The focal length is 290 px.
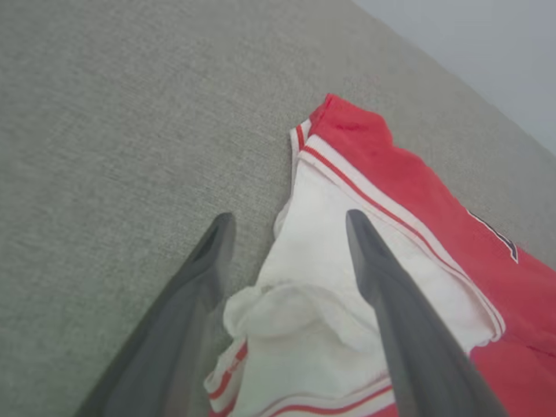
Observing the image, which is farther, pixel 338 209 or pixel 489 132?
pixel 489 132

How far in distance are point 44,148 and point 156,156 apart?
48mm

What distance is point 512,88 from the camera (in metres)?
0.54

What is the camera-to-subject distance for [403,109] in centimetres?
26.2

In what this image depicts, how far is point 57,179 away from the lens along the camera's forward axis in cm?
13.6

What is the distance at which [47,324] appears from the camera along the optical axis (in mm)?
119

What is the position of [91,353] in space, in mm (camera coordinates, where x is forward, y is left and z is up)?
(121, 75, -59)

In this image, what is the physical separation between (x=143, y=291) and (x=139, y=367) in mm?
81

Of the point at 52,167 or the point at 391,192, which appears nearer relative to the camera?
the point at 52,167

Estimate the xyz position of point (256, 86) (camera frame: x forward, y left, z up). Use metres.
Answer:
(0.198, 0.015, 0.086)

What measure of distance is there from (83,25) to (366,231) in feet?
0.66

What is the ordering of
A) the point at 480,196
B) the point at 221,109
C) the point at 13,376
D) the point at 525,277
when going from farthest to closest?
1. the point at 480,196
2. the point at 525,277
3. the point at 221,109
4. the point at 13,376

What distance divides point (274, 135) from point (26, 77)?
131mm

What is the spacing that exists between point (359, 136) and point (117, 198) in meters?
0.14

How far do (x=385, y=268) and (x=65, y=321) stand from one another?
0.13 meters

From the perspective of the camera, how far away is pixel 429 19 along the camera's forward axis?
1.617 ft

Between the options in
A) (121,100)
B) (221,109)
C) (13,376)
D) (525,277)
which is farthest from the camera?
(525,277)

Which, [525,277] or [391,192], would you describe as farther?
[525,277]

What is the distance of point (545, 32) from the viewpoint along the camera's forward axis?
44.7 cm

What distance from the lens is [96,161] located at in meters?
0.14

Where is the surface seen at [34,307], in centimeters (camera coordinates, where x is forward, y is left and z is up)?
(11.9, 9.6, -3.9)

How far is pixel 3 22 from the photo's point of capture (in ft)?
0.51

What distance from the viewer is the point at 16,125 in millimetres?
138
